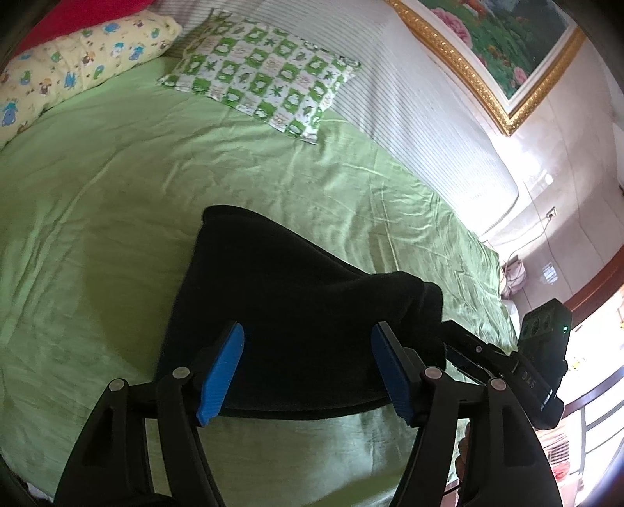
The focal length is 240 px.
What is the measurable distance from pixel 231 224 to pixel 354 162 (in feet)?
1.381

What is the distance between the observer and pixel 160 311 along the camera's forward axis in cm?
16.7

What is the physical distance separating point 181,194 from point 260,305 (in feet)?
0.563

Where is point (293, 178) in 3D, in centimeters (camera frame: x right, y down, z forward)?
(-2.6, -13.7, 38.2)

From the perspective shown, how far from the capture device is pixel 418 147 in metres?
0.580

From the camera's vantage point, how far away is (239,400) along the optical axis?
0.425ft

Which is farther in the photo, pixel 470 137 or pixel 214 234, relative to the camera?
pixel 470 137

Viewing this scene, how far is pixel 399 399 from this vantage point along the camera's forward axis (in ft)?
0.234

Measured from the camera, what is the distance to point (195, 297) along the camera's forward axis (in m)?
0.155

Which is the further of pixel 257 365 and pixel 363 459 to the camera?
pixel 363 459

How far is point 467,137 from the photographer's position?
0.568m

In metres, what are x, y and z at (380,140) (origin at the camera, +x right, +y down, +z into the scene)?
(0.192, -0.322, 0.570)

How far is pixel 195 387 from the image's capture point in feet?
0.215

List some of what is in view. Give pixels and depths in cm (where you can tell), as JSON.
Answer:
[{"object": "gold-framed painting", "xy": [507, 59]}, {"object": "dark pants", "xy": [289, 308]}, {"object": "striped headboard", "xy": [429, 117], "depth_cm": 51.9}, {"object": "yellow cartoon pillow", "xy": [70, 78]}, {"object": "green bed sheet", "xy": [117, 187], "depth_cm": 19.2}, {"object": "green-and-white patterned pillow", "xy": [261, 74], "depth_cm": 36.1}]

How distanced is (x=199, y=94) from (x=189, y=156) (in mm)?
220

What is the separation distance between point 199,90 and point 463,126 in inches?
28.76

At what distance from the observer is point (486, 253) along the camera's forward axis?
2.399 ft

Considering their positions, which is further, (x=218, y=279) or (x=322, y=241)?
(x=322, y=241)
